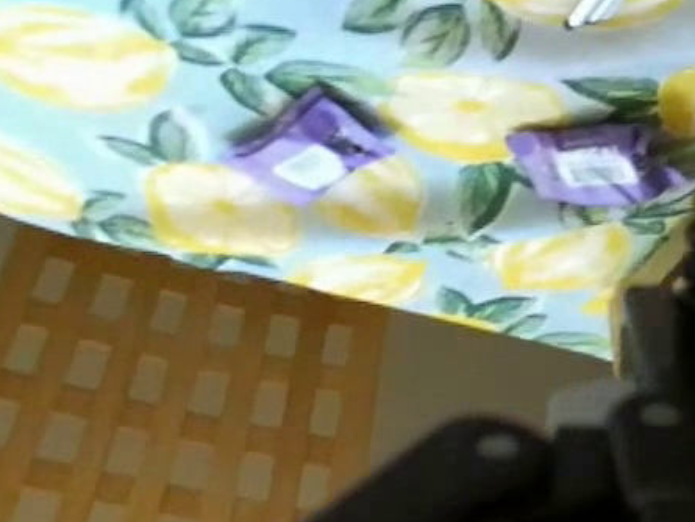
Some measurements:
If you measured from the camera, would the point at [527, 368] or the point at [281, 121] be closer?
The point at [281, 121].
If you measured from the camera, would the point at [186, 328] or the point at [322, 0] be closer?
The point at [322, 0].
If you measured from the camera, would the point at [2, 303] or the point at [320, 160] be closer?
The point at [320, 160].
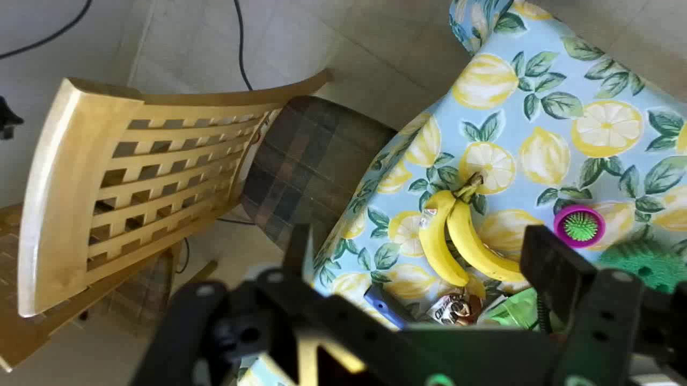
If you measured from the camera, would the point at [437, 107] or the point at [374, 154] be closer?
The point at [437, 107].
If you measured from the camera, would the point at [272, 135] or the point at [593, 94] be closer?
The point at [593, 94].
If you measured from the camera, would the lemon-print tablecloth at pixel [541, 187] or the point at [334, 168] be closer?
The lemon-print tablecloth at pixel [541, 187].
